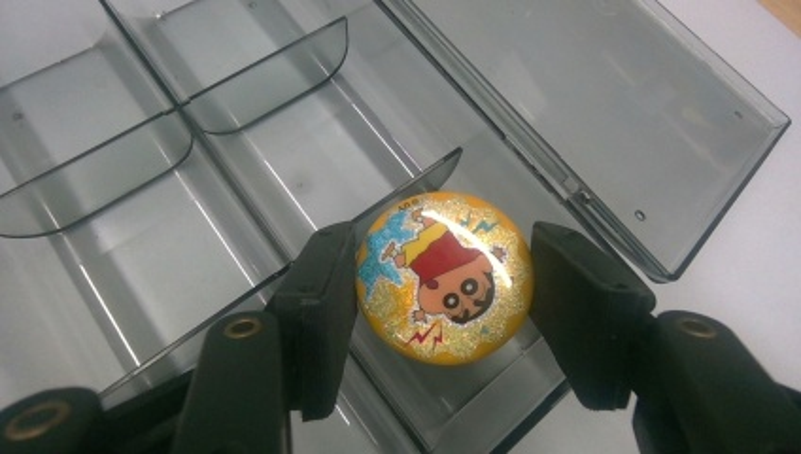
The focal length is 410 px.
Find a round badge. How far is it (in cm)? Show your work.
Position in the image: (443, 260)
Edges: (357, 278), (531, 278)
Size in pixels = 531 - 357 = 174 px
Real size ~ 3.7 cm
Depth = focal length * real size / size in pixels = 410 * 3.7 / 174 = 8.7 cm
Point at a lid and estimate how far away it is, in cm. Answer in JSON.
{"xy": [641, 127], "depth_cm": 16.2}
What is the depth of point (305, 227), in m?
0.134
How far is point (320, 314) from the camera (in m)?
0.067
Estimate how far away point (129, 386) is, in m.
0.113
